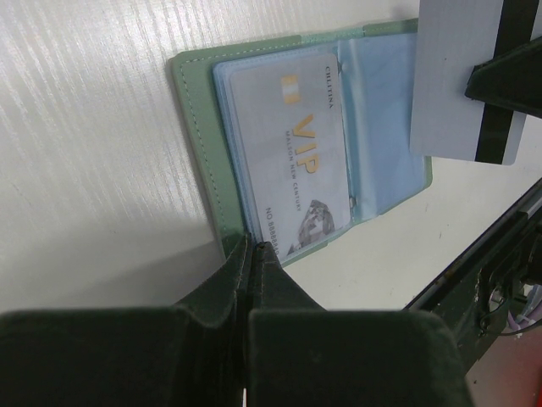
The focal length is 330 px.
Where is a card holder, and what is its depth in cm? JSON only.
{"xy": [375, 58], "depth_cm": 16.6}
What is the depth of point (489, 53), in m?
0.16
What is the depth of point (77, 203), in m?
0.11
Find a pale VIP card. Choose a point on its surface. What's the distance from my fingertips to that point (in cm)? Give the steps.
Where the fingertips would meet: at (258, 249), depth ≈ 14.9 cm
Pale VIP card: at (286, 101), depth ≈ 13.8 cm
Ahead = object depth - fingertip depth = 13.8 - 14.9 = -1.1 cm
Right of the fingertips ≈ 1.2 cm
Down from the fingertips ≈ -6.3 cm
Total distance = sqrt(ahead^2 + right^2 + down^2) = sqrt((-1.1)^2 + 1.2^2 + (-6.3)^2) = 6.5 cm
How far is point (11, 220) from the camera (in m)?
0.10
